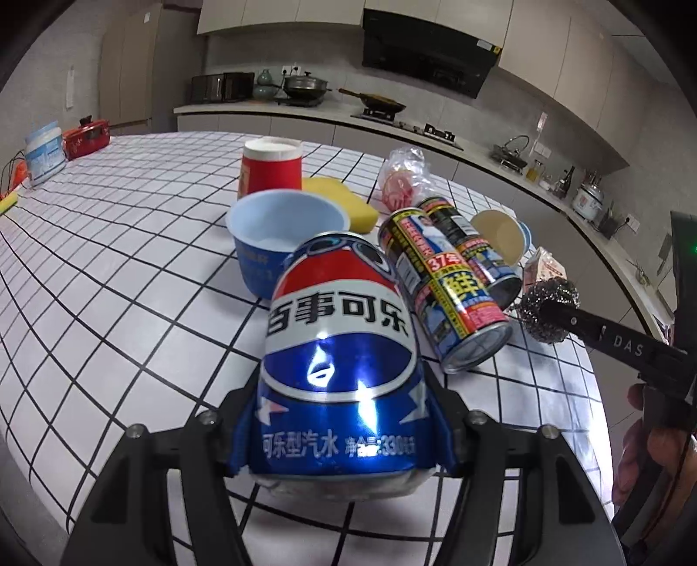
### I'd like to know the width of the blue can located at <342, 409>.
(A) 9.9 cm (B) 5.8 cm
(B) 5.8 cm

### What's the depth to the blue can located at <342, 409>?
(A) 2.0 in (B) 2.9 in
(B) 2.9 in

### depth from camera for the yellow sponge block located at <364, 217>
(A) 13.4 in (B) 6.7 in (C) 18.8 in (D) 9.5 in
(D) 9.5 in

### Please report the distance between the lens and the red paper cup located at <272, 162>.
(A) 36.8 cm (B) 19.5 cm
(B) 19.5 cm

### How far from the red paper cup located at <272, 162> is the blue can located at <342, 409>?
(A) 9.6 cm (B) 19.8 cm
(B) 19.8 cm

